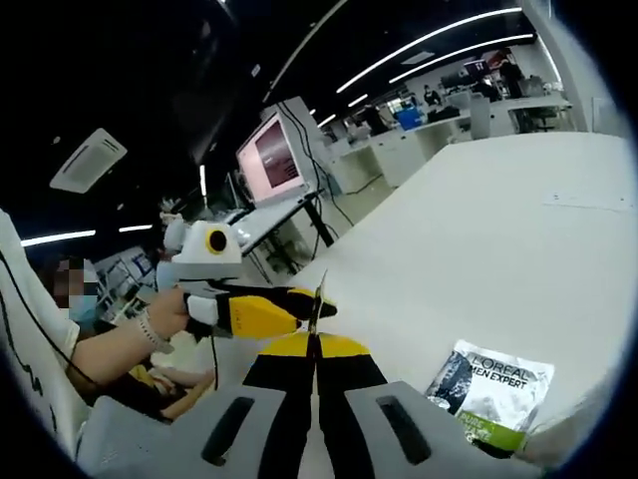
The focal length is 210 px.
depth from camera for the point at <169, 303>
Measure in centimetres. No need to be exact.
20 cm
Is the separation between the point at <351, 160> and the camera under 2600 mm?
No
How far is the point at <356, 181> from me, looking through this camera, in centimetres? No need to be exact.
354 cm
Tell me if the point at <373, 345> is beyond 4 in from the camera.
Yes
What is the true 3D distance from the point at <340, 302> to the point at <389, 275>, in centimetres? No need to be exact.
9 cm
